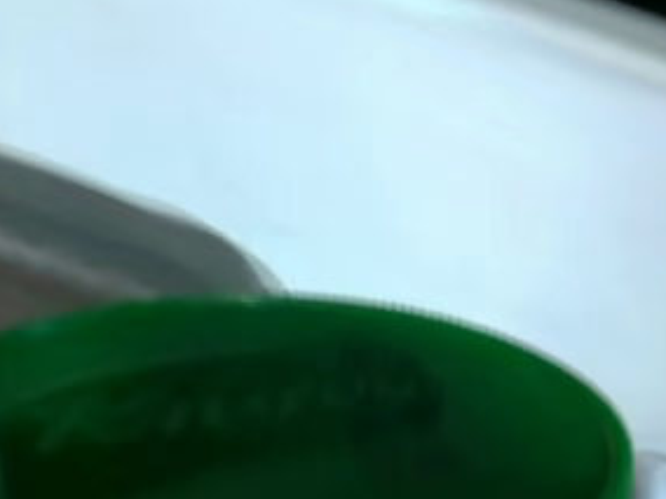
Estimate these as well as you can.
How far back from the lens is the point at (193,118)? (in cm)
About 60.5 centimeters from the camera.
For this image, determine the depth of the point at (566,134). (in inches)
Close to 22.2 inches.
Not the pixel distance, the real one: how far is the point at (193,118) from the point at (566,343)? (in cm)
Roughly 36.5 centimeters in a straight line.
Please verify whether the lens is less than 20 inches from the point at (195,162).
No
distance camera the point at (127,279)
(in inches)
Maybe 16.3 inches.
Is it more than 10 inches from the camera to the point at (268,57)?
Yes
